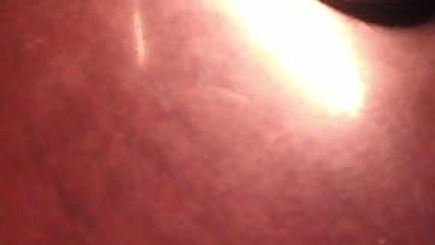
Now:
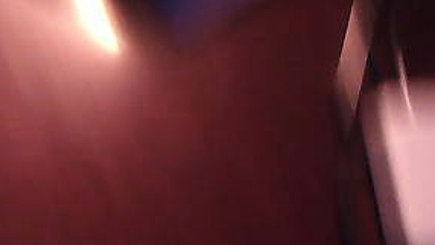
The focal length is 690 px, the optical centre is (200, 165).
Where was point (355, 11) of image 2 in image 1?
out of view
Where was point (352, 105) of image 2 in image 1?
out of view
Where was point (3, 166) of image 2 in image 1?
out of view
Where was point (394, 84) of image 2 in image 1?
out of view
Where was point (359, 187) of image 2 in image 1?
out of view
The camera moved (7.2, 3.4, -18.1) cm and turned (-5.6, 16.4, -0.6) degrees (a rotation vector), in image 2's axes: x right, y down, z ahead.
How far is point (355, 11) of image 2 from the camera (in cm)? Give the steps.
Match in image 1: out of view, so can't triangulate
Estimated depth ≈ 39.9 cm
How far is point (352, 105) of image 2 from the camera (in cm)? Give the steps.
Match in image 1: out of view, so can't triangulate
Estimated depth ≈ 37.1 cm
